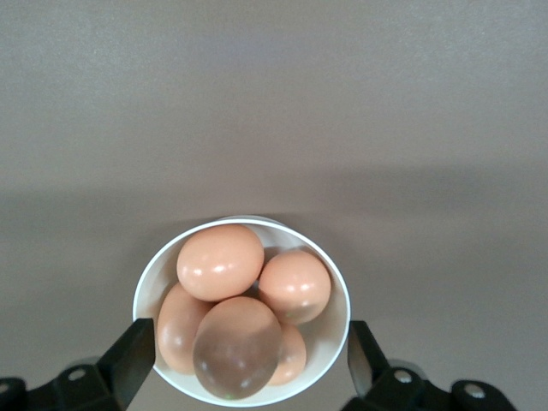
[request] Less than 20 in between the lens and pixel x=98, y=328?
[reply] Yes
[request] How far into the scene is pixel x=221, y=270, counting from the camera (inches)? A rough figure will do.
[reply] 7 in
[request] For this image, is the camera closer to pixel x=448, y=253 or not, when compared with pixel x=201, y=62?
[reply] No
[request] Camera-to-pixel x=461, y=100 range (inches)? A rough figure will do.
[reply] 8 in
